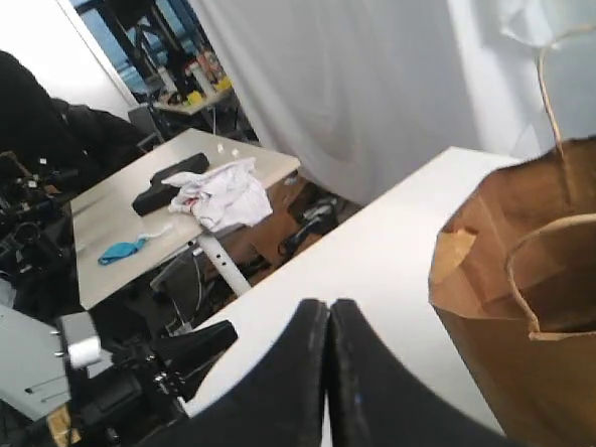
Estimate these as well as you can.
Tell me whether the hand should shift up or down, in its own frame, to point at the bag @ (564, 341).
down
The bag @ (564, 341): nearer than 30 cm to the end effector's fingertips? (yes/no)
yes
